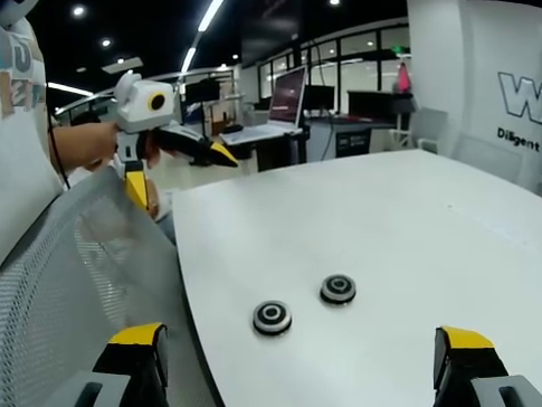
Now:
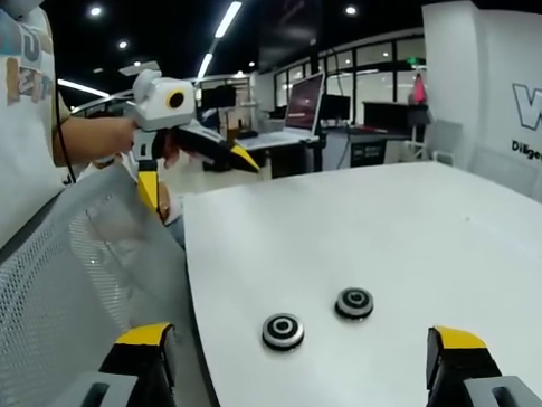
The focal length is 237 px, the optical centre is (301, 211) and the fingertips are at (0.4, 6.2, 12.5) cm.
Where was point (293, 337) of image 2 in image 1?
[282, 322]
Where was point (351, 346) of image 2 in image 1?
[337, 330]
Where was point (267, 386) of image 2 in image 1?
[260, 369]
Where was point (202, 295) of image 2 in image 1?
[195, 288]
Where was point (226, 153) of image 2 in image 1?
[206, 151]
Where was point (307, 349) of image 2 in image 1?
[295, 333]
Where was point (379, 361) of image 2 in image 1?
[364, 344]
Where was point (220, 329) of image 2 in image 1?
[214, 317]
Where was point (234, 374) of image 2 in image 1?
[229, 359]
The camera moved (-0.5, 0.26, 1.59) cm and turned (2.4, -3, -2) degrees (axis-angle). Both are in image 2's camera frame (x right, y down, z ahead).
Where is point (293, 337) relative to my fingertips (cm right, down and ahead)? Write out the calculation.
Match in image 1: (282, 322)
Lens distortion: too large to triangulate
Depth by eye ≈ 20.5 cm
Right of the camera ≈ -0.7 cm
Down from the camera ≈ 12.1 cm
From the fingertips = (right, down, depth) - fingertips = (-0.7, 12.1, 20.5) - (0.4, 6.2, 12.5) = (-1.1, 5.9, 8.0) cm
Between the fingers? no
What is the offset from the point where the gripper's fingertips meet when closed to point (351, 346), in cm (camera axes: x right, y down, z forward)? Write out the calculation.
Match in image 1: (337, 330)
Lens distortion: too large to triangulate
Depth by eye ≈ 21.0 cm
Right of the camera ≈ 5.1 cm
Down from the camera ≈ 13.7 cm
From the fingertips = (right, down, depth) - fingertips = (5.1, 13.7, 21.0) - (0.4, 6.2, 12.5) = (4.7, 7.5, 8.5) cm
Between the fingers? no
